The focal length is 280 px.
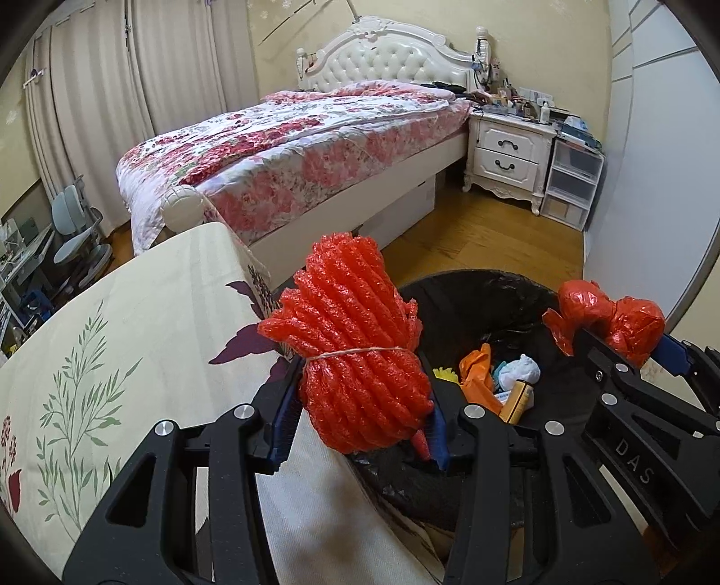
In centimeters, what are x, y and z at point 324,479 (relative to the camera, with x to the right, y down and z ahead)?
(-1.8, 9.4, 11.5)

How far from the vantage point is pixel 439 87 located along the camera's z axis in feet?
4.62

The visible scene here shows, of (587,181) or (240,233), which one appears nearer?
(240,233)

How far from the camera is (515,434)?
0.07m

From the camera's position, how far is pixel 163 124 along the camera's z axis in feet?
5.88

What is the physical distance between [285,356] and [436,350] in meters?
0.18

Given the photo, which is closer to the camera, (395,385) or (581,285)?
(395,385)

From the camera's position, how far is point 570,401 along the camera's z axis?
21.5 cm

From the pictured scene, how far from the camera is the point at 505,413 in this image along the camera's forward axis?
23.9cm

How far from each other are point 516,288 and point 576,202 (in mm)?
1556

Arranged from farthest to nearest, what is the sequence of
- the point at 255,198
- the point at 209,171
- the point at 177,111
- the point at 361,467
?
the point at 177,111 > the point at 255,198 > the point at 209,171 > the point at 361,467

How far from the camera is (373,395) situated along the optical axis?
7.8 centimetres

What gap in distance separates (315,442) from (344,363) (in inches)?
3.07

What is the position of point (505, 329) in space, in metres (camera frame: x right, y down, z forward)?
(0.181, 0.049, 0.314)

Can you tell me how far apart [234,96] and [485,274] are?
322.7 cm

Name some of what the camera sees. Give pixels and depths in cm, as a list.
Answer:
- orange wrapper (479, 376): 27.7 cm
- white crumpled wad (520, 371): 27.0 cm
- cloth-covered table (135, 342): 17.4 cm
- black-lined trash bin (473, 297): 31.4 cm
- yellow cylindrical container (518, 398): 24.0 cm

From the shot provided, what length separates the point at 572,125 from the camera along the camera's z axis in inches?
38.84

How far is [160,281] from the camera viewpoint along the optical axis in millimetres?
230
